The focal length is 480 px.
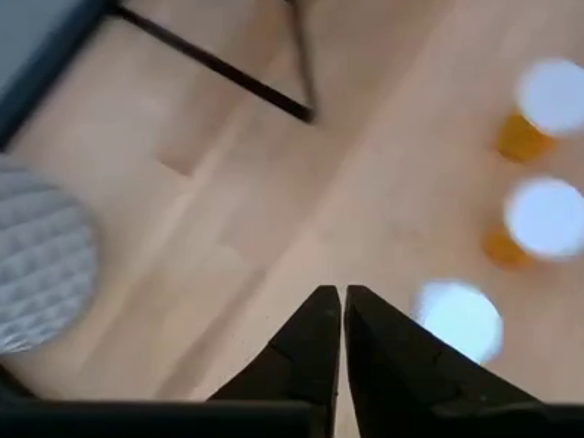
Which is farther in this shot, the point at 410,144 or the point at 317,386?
the point at 410,144

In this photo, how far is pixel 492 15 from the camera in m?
0.38

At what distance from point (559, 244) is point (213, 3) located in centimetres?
32.0

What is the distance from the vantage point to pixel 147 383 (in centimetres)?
31.6

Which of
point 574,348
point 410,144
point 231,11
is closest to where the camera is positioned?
point 574,348

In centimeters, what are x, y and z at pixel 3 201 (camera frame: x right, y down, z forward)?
(-15.2, -0.9, 25.4)

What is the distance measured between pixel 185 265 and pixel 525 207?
8.86 inches

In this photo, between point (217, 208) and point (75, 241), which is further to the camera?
point (217, 208)

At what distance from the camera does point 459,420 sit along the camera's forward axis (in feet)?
0.17

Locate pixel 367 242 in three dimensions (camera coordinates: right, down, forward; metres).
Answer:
(0.053, 0.017, 0.337)

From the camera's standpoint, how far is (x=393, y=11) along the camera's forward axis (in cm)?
38.6

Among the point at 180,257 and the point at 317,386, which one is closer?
the point at 317,386

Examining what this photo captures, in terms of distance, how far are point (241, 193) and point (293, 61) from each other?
11.5 cm

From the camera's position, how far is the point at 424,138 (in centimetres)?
35.5

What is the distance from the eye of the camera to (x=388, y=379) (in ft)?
0.23

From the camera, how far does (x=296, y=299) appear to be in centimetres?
32.9

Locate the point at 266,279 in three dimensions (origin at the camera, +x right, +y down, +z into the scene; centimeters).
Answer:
(-1.8, 4.3, 33.6)

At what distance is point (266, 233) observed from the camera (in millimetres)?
346

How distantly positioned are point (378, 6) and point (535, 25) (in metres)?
0.12

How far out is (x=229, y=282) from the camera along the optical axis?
338 millimetres

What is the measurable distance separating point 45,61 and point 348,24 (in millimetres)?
243

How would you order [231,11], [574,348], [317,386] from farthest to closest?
[231,11] > [574,348] > [317,386]

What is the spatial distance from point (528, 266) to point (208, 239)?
0.724 feet
